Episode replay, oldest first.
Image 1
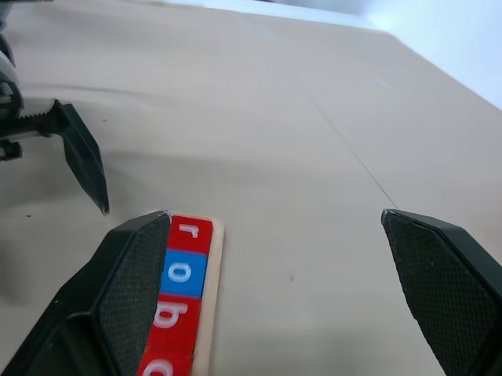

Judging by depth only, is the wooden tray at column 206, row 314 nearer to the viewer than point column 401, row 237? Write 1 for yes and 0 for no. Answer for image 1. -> 0
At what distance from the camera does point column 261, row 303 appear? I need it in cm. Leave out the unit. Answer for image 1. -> 20.1
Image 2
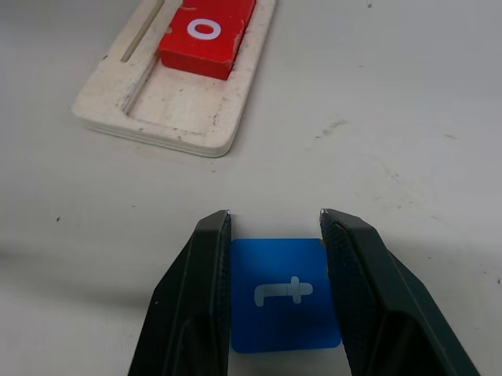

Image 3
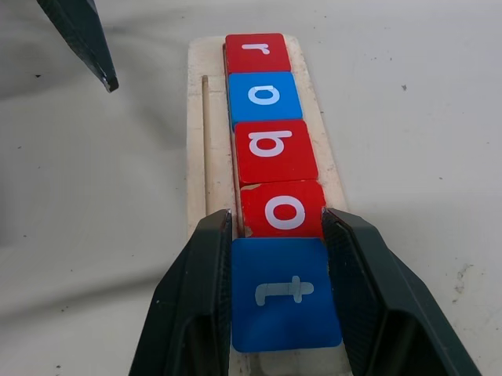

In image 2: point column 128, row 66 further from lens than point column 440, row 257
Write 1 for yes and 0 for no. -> 1
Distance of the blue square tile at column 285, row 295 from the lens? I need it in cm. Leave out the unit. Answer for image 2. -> 8.9
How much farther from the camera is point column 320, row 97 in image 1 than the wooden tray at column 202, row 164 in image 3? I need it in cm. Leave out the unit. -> 30.3
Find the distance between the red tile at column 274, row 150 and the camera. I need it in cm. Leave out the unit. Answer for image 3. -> 12.8
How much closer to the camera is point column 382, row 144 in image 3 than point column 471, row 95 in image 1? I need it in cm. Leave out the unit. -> 42.8
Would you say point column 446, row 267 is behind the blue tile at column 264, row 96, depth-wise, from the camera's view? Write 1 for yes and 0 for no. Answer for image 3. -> 0
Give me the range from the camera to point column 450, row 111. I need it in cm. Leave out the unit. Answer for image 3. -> 16.1
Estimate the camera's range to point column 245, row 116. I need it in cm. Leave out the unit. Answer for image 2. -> 12.7
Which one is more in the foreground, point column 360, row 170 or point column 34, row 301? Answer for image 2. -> point column 34, row 301
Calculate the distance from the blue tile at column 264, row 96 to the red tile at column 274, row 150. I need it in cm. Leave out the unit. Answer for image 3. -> 3.2
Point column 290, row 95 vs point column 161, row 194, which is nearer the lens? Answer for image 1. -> point column 161, row 194
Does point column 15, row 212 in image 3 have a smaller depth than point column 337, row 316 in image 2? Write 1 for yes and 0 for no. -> 0
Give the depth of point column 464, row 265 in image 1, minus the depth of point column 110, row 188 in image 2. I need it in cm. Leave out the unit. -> -4.2
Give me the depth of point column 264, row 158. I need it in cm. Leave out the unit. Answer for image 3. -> 12.5
